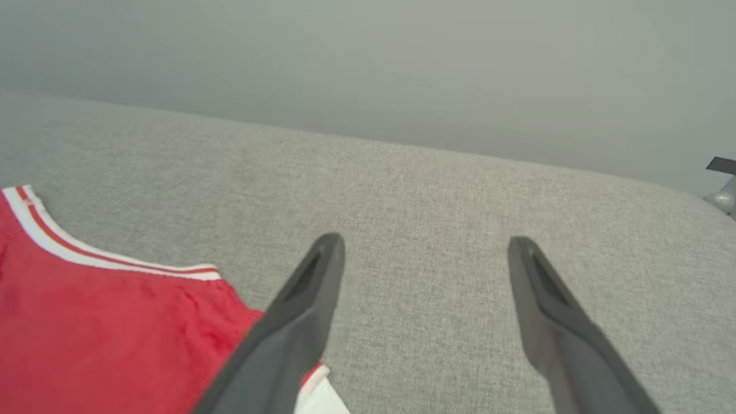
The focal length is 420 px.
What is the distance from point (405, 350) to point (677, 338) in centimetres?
15.5

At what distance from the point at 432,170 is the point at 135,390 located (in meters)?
0.221

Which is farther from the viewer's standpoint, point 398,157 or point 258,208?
point 398,157

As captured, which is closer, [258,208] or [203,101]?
[258,208]

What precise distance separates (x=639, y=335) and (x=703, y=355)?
0.122ft

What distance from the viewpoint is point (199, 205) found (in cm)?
26.9

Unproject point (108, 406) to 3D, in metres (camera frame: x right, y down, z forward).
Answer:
(-0.111, 0.086, 0.187)

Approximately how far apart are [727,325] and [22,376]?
36.7 centimetres

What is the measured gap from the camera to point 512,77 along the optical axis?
41.2 centimetres

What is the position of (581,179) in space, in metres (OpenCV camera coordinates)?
(0.168, -0.022, 0.316)

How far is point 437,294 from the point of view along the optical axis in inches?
9.06

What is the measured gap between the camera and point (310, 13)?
423 mm

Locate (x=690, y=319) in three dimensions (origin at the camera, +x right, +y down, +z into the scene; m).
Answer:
(0.189, 0.066, 0.226)

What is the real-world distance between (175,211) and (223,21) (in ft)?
0.895

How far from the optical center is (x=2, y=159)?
0.295 meters

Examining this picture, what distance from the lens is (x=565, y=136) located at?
0.441m

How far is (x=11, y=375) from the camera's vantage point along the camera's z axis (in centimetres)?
19.3

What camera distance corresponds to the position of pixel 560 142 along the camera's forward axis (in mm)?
448

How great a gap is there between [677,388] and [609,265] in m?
0.078

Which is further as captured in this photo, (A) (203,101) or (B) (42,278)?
(A) (203,101)

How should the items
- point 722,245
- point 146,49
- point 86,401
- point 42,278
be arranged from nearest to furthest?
point 86,401
point 42,278
point 722,245
point 146,49

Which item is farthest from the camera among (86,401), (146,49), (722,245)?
(146,49)

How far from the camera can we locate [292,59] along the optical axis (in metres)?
0.467
